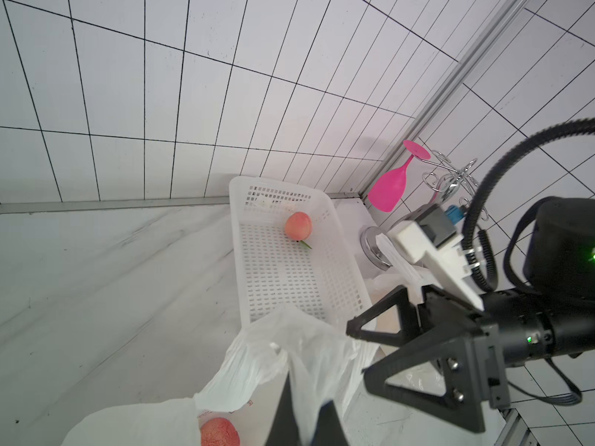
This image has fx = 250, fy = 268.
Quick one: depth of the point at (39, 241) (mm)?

approx. 402 mm

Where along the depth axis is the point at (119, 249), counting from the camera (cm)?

approx. 45.0 cm

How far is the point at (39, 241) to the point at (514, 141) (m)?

approx. 0.974 m

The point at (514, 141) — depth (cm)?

approx. 59.6 cm

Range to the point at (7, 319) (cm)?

approx. 33.5 cm

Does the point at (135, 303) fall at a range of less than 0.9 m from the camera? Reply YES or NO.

YES

